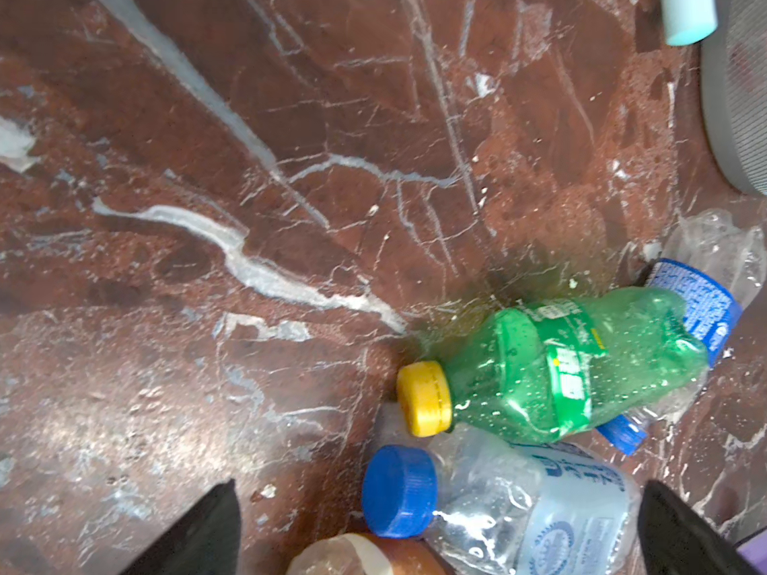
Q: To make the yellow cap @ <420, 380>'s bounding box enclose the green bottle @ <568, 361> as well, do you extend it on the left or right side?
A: right
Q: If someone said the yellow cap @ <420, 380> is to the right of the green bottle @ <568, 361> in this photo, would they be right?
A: no
